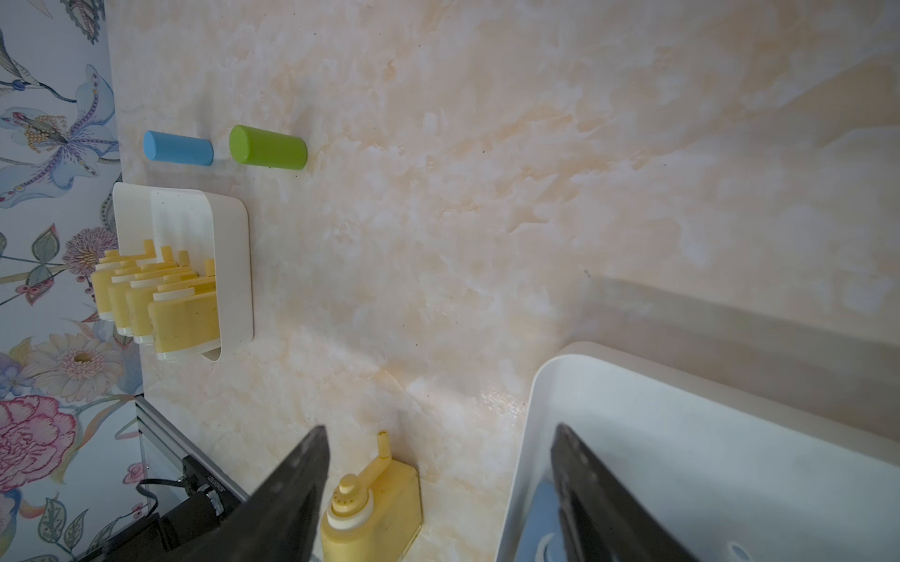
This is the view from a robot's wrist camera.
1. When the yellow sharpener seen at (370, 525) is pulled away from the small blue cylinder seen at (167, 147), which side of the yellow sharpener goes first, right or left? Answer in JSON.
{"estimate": "right"}
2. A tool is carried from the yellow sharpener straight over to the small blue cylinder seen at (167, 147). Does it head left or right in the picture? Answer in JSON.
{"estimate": "left"}
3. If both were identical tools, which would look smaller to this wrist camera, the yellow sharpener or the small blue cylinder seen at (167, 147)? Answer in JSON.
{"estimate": "the small blue cylinder"}
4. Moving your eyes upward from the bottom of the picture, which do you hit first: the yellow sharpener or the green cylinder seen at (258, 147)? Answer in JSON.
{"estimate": "the yellow sharpener"}
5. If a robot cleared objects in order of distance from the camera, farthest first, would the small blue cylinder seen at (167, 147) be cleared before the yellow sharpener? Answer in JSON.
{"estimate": "yes"}
